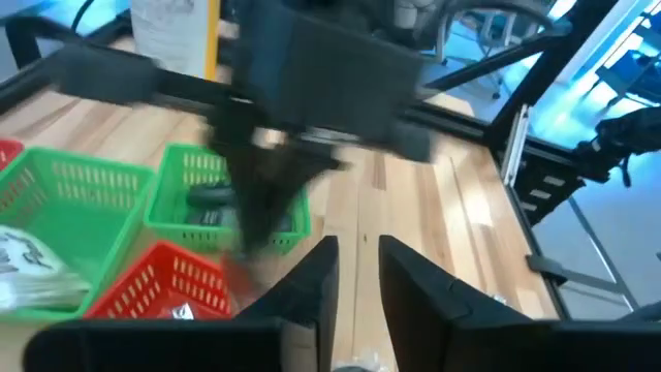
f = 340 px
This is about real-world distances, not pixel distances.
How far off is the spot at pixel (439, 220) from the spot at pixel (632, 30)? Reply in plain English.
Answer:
Looks like 4.944 m.
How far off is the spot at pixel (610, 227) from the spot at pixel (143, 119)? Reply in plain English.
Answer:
Looks like 2.836 m.
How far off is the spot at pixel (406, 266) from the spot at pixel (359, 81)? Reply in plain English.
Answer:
Looks like 0.071 m.
